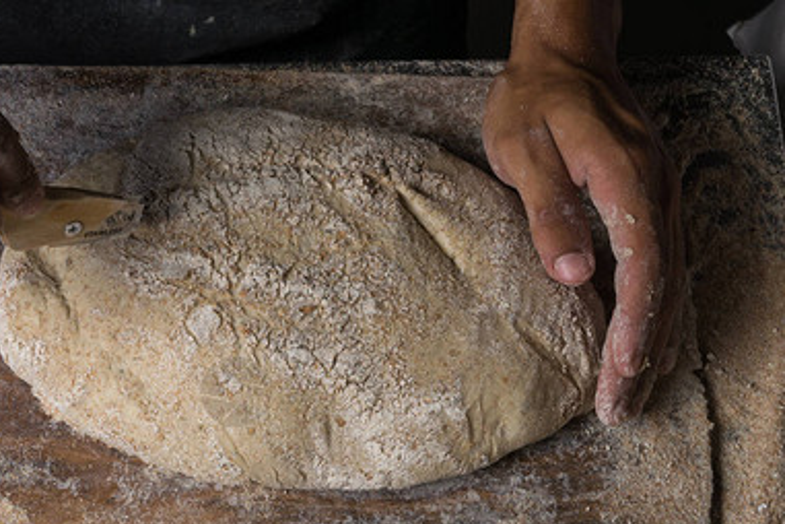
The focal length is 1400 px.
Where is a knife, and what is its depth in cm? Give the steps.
Position in the image: (71, 219)
Edge pixels: (1, 234), (143, 209)
Apparent size = sqrt((143 - 1)^2 + (234 - 209)^2) = 144 px
Physical size: about 6.2 cm
Depth = focal length * physical size / apparent size = 1400 * 6.2 / 144 = 60.3 cm
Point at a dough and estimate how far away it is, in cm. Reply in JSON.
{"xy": [303, 312], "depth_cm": 61.7}
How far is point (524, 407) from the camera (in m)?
0.631
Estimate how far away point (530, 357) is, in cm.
62.8
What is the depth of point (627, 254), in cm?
61.3
